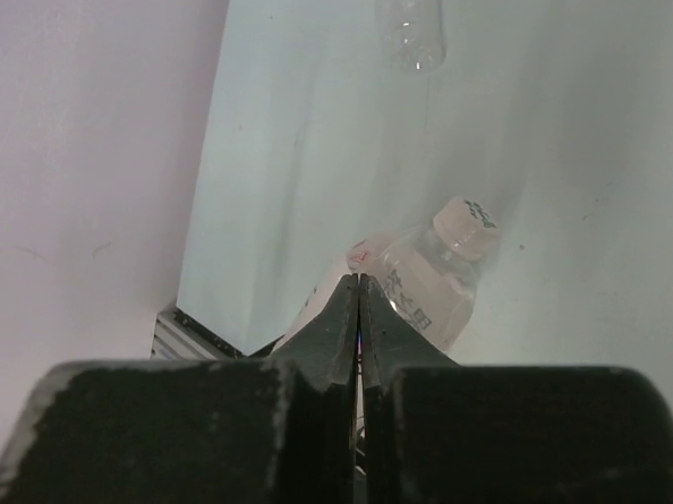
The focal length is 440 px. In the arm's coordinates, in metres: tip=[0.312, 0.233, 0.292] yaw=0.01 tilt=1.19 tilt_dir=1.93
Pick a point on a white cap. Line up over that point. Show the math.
White cap: pixel (465, 227)
Going straight down, the gripper lands at: (590, 298)
Gap right in the picture ≈ -0.007 m
Gap up in the picture ≈ 0.033 m
Picture right, in the arm's axes = (cos(yaw), sin(yaw)) = (cos(0.01), sin(0.01)) = (1.000, 0.010)
Picture up, in the arm's axes = (-sin(yaw), cos(yaw)) = (-0.010, 1.000)
Move = gap right · picture right + gap up · picture up = -0.007 · (1.000, 0.010) + 0.033 · (-0.010, 1.000) = (-0.007, 0.033) m
New position = tip + move = (0.312, 0.233) + (-0.007, 0.033) = (0.305, 0.266) m
Distance to move = √((-0.007)² + 0.033²) = 0.034 m
Lined up before the move (within 0.02 m)? 0.034 ≥ 0.02, so no
